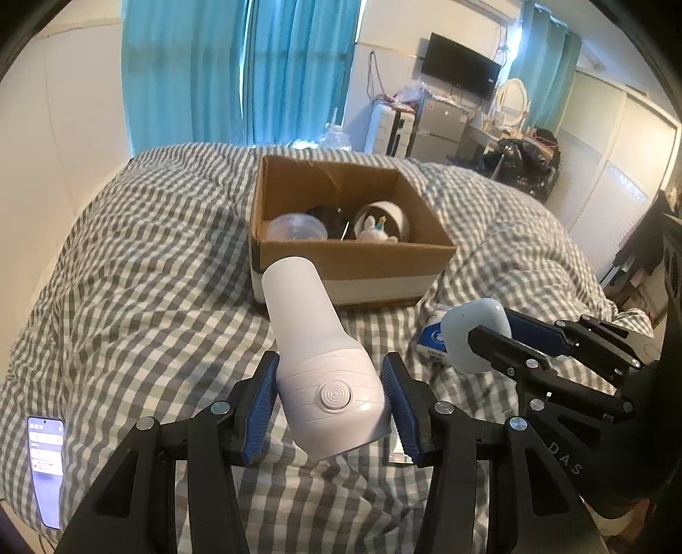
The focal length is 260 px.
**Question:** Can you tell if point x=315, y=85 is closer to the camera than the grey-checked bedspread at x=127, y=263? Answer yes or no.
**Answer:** No.

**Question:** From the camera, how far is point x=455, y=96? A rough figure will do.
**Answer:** 1667mm.

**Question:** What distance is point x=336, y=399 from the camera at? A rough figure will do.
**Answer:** 84mm.

